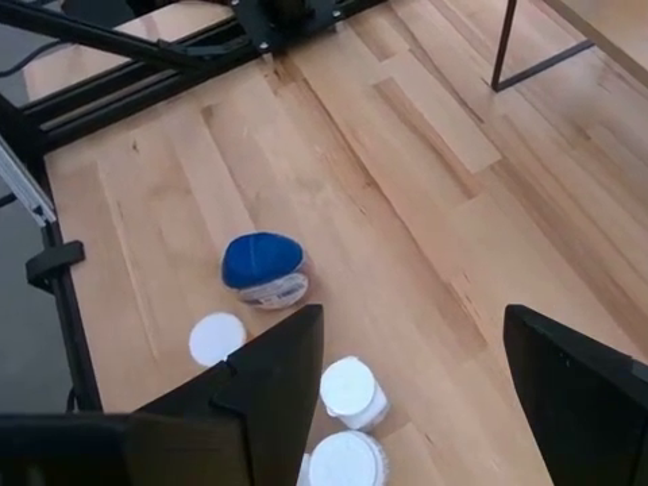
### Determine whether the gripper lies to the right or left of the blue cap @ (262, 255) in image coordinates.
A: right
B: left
A

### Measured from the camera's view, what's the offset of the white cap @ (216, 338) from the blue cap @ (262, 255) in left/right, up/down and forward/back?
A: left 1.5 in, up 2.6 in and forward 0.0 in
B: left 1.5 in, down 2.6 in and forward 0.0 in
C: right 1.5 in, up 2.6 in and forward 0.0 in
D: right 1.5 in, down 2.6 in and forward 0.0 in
B

